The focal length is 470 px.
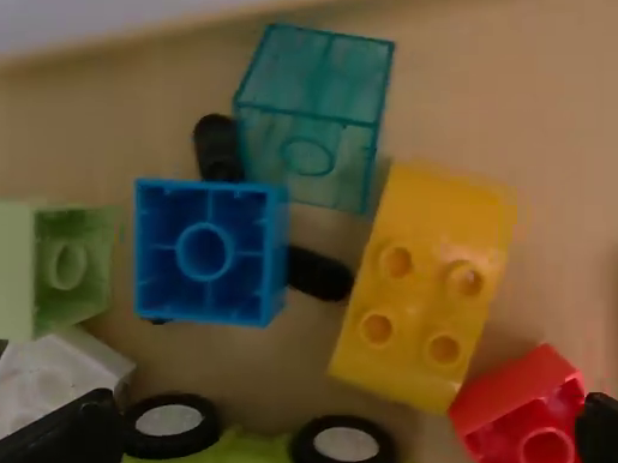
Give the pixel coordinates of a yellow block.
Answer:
(427,286)

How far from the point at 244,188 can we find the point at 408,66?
0.183 feet

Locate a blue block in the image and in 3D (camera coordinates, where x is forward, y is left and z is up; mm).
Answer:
(211, 252), at (114, 23, -5)

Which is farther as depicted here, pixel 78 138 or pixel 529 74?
pixel 78 138

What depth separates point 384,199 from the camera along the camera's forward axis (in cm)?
11.1

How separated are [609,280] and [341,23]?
0.098 m

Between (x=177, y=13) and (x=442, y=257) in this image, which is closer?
(x=442, y=257)

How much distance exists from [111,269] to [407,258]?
8.7cm

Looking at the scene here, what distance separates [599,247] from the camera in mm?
119

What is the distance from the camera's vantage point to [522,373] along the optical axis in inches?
4.49

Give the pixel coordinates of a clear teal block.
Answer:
(313, 115)

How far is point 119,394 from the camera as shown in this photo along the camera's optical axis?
0.137m

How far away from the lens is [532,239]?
4.79 inches

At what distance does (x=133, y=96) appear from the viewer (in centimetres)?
13.6

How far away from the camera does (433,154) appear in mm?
124

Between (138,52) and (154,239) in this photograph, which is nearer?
(154,239)

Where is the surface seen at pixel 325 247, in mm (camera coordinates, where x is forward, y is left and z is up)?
(129, -5, -5)

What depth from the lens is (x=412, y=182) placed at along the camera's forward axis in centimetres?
11.2

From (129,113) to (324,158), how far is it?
6.1 centimetres

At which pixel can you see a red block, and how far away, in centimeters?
[526,437], 10.4 centimeters

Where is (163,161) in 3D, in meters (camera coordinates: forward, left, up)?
(0.136, 0.041, 0.020)
